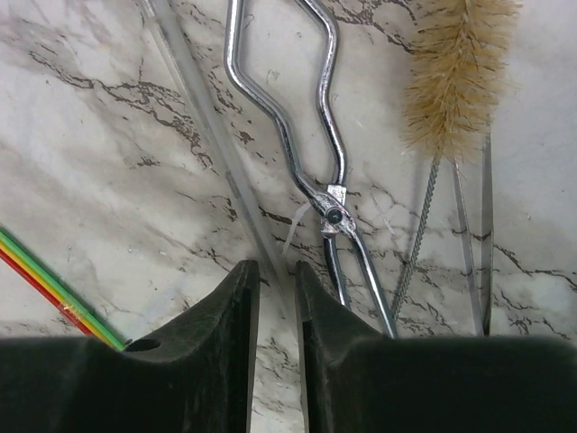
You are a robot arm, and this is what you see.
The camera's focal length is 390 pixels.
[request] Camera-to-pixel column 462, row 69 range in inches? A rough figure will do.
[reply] 4
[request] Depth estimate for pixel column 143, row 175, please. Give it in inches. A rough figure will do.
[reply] 5
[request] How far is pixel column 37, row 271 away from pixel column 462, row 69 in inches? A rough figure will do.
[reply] 7
